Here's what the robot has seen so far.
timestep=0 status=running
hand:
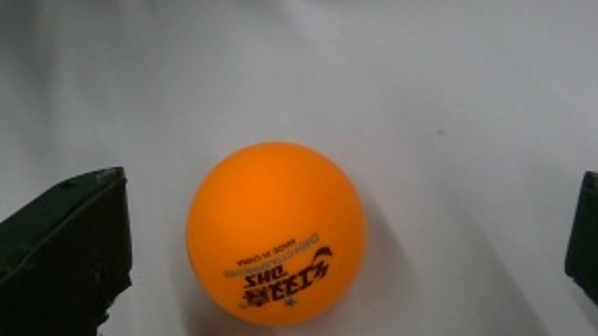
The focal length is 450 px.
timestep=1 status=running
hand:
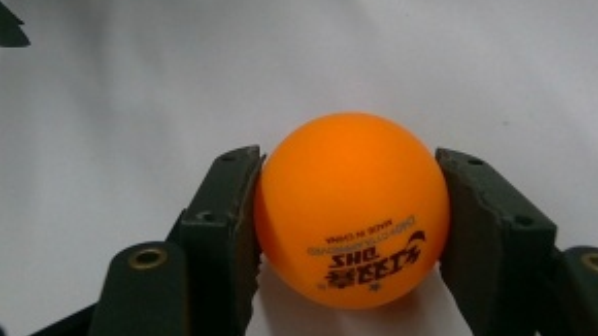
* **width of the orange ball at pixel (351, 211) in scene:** 32 millimetres
